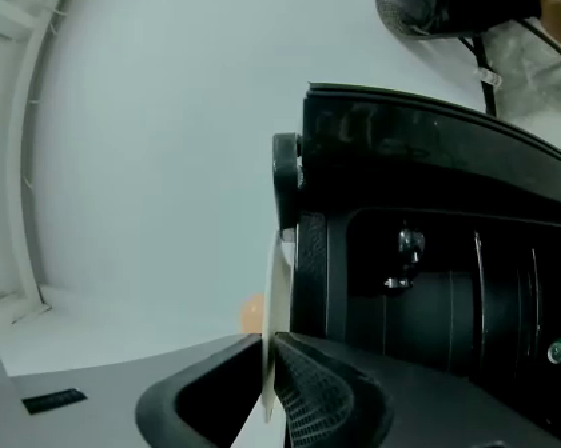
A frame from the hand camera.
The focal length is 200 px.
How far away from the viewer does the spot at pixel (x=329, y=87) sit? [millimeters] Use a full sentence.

The spot at pixel (x=329, y=87) appears at a camera distance of 100 millimeters.

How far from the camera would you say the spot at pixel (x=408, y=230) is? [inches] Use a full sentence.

The distance from the camera to the spot at pixel (x=408, y=230) is 6.6 inches.

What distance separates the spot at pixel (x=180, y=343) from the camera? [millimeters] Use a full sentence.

The range from the camera to the spot at pixel (x=180, y=343) is 824 millimeters.

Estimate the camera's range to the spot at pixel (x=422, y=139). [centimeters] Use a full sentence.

The spot at pixel (x=422, y=139) appears at a camera distance of 10.4 centimeters.

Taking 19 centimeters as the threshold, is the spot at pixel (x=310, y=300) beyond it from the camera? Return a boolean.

false

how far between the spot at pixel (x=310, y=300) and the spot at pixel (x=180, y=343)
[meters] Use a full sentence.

The spot at pixel (x=180, y=343) lies at a distance from the spot at pixel (x=310, y=300) of about 1.011 meters.

